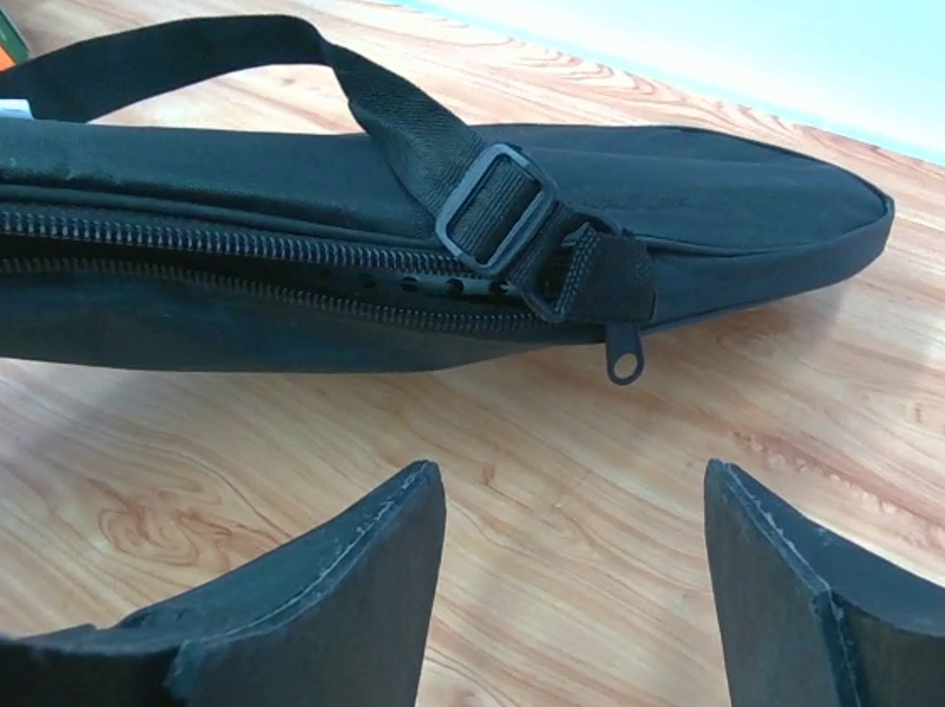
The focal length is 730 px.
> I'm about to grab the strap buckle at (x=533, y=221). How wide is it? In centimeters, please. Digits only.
2.9
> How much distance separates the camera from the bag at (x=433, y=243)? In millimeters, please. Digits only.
177
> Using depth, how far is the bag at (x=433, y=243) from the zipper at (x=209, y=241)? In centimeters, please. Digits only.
5.0
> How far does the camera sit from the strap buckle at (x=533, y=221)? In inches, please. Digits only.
6.8
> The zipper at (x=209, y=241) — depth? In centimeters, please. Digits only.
16.1
